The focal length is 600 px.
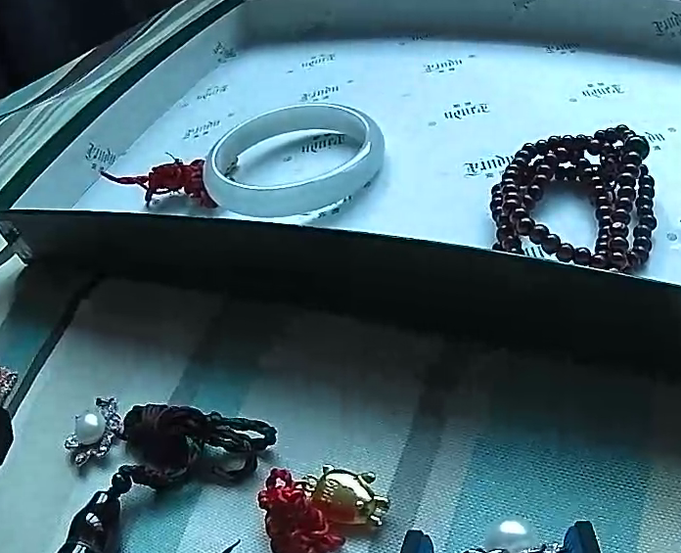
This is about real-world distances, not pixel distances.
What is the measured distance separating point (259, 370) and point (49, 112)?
0.343 m

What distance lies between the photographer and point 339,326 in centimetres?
17.3

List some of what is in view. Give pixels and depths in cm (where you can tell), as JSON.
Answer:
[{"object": "dark cord", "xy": [170, 469]}, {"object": "small pearl flower", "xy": [89, 432], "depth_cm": 16.6}, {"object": "white bangle", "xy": [297, 161]}, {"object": "red knot", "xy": [175, 180], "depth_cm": 24.0}, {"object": "gold charm", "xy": [322, 513], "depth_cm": 12.9}]

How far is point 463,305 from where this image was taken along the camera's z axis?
145mm

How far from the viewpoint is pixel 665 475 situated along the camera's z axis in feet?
0.378

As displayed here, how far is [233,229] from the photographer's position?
16.2 centimetres

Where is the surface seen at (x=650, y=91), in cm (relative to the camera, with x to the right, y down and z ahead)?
(12.7, -8.7, 22.8)

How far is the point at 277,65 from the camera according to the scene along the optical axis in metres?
0.324

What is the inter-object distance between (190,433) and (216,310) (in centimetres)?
5.1

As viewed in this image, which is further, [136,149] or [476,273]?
[136,149]

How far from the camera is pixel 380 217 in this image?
203 millimetres

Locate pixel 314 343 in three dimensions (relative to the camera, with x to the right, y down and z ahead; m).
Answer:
(-0.007, 0.019, 0.172)

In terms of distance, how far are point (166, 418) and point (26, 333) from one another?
110 millimetres

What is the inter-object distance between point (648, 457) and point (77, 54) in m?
0.939

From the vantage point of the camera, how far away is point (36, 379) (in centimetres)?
20.0

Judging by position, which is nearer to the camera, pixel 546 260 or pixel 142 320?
pixel 546 260

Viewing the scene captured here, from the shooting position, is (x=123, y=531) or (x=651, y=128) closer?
(x=123, y=531)

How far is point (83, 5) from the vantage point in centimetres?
80.2
